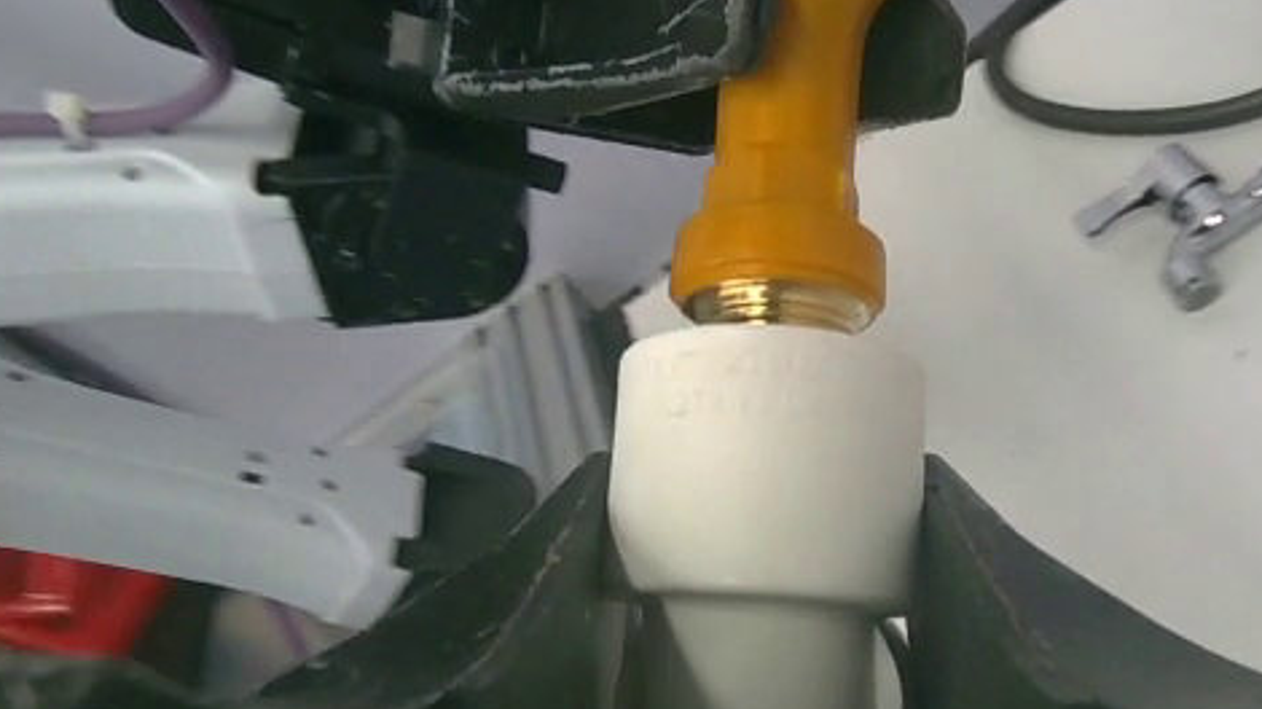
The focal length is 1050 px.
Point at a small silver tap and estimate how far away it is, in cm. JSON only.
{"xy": [1174, 183], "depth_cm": 50.6}
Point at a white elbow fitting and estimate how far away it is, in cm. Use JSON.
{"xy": [769, 439], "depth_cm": 10.9}
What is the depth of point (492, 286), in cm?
31.8
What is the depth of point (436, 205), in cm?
29.1
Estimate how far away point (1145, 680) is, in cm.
7.2
